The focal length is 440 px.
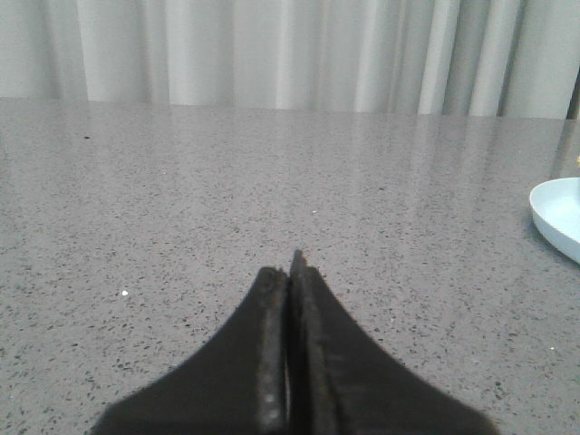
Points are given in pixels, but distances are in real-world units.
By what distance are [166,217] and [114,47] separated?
46.1 cm

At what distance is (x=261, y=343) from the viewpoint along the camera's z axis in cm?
7.8

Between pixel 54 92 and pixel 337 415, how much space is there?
0.81 m

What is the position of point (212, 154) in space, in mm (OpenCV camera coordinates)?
(-87, -48, 495)

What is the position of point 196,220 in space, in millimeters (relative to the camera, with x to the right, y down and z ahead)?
(-73, 18, 344)

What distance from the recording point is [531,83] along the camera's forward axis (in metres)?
0.73

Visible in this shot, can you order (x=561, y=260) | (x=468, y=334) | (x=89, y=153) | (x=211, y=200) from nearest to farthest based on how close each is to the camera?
1. (x=468, y=334)
2. (x=561, y=260)
3. (x=211, y=200)
4. (x=89, y=153)

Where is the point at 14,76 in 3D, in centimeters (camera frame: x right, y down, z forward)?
(-43.9, -19.2, 71.3)

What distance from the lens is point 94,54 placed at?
2.253ft

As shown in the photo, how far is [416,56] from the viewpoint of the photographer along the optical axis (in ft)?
2.34

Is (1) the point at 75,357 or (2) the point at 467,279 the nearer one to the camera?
(1) the point at 75,357

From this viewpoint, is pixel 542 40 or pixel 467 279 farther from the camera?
pixel 542 40

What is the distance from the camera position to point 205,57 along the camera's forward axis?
70.0 centimetres

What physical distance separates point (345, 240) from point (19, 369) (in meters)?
0.21

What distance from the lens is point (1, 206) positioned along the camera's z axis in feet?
1.17

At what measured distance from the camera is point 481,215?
1.218 ft

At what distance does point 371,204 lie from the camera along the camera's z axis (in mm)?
385

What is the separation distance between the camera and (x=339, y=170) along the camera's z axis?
1.510ft

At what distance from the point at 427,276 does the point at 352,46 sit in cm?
51.1

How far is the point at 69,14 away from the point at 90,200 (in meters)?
0.45

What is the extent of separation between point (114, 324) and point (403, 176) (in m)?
0.32

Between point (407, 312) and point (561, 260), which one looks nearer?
point (407, 312)

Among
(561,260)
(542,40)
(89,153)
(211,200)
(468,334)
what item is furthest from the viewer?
(542,40)
